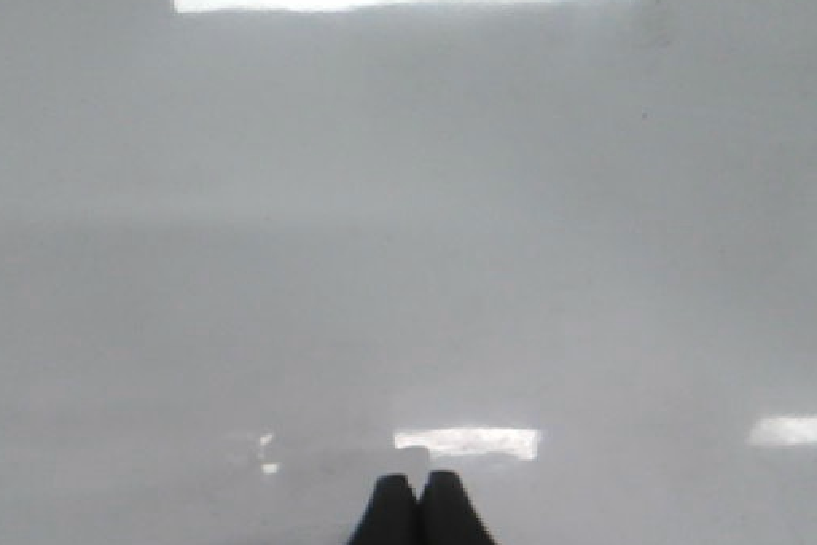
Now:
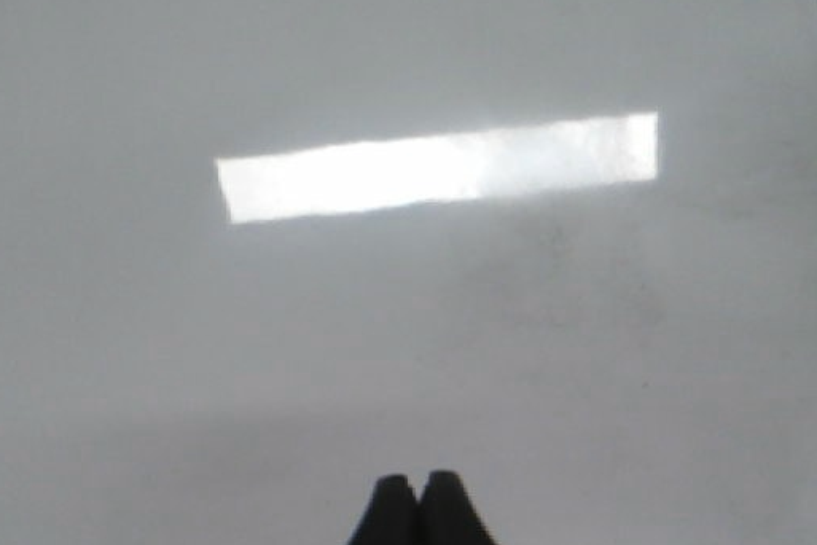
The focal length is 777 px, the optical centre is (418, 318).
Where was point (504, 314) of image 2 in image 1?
[489, 19]
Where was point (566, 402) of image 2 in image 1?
[552, 130]
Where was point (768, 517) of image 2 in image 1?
[759, 272]
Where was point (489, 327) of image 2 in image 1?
[471, 34]
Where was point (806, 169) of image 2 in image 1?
out of view
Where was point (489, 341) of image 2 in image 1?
[469, 51]
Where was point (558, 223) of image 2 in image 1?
out of view
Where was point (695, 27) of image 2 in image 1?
out of view
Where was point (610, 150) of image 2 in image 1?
out of view
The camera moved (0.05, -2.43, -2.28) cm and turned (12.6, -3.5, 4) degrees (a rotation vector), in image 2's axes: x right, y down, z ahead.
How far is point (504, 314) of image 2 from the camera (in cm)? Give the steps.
Same point in image 1: (489, 19)
Lens distortion: small
Corrected for the turn = (489, 19) rotated by (-12.6, 3.5, -4) degrees = (518, 196)
Parallax in y = 196 - 314 = -118 px
Pixels from centre = 196 - 318 = -122 px
Depth = (focal length * move down - pixels from centre * move ahead) / parallax = (777 * (-2.43) - (-122) * (-2.28)) / (-118) = (-1888.11 - 278.16) / (-118) = -2166.27 / (-118) = 18.4 cm
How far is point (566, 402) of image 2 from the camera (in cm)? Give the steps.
Same point in image 1: (552, 130)
Lens distortion: small
Corrected for the turn = (552, 130) rotated by (-12.6, 3.5, -4) degrees = (590, 293)
Parallax in y = 293 - 402 = -109 px
Pixels from centre = 293 - 318 = -25 px
Depth = (focal length * move down - pixels from centre * move ahead) / parallax = (777 * (-2.43) - (-25) * (-2.28)) / (-109) = (-1888.11 - 57) / (-109) = -1945.11 / (-109) = 17.8 cm
